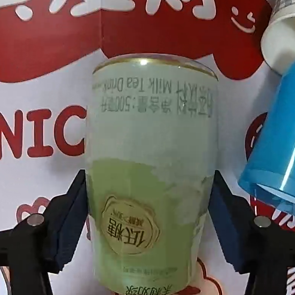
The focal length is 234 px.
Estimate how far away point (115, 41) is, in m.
0.158
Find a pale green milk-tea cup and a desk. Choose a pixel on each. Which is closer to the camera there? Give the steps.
Pale green milk-tea cup: pixel (151, 174), depth ≈ 8.5 cm
Desk: pixel (26, 72), depth ≈ 14.6 cm
Depths: 8.5 < 14.6
Closer: pale green milk-tea cup
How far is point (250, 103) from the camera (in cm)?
16.5
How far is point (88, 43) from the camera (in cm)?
15.6
